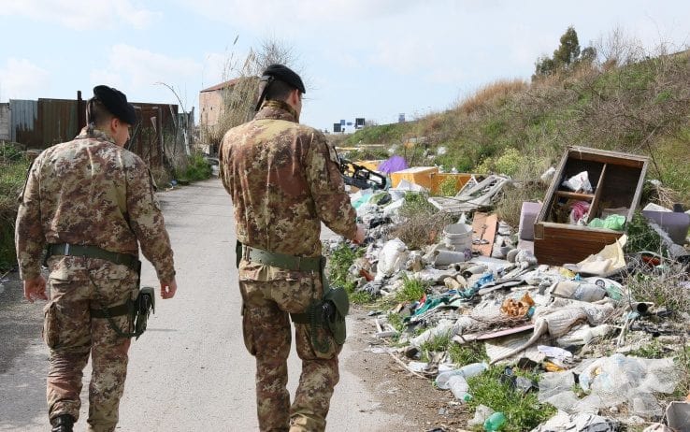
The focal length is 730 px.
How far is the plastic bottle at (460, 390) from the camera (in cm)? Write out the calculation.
Endpoints: (453, 375), (465, 401)
Real size ≈ 20.8 cm
Size in pixels = sqrt((465 - 453)^2 + (401 - 375)^2) = 29 px
Depth = focal length * real size / size in pixels = 730 * 20.8 / 29 = 523.6 cm
